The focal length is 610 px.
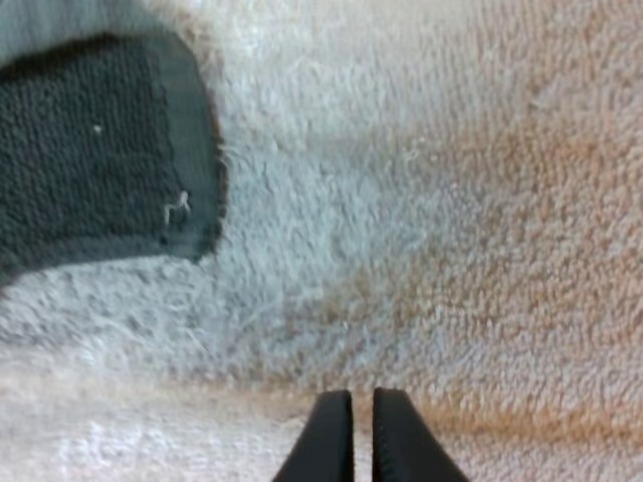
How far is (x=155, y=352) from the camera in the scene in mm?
177

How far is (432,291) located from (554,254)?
0.034 m

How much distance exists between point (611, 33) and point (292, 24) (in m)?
0.081

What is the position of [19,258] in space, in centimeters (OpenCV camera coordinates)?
(-8.9, 0.2, 17.8)

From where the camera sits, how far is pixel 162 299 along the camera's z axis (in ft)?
0.575

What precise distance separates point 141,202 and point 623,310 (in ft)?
0.444

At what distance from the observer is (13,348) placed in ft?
0.593

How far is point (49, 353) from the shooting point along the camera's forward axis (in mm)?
180

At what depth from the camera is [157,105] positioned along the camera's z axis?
0.551ft

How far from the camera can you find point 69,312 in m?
0.177

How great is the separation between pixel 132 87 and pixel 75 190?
1.31 inches

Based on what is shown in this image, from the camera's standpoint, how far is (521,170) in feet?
0.531

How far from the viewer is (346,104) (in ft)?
0.528

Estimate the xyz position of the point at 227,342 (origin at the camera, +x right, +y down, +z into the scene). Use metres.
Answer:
(-0.029, 0.026, 0.174)

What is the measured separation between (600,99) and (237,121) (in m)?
0.094

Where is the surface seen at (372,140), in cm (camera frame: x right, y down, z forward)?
(1.1, -2.9, 16.2)

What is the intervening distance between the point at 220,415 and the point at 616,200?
123 mm

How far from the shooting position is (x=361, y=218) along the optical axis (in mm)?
165
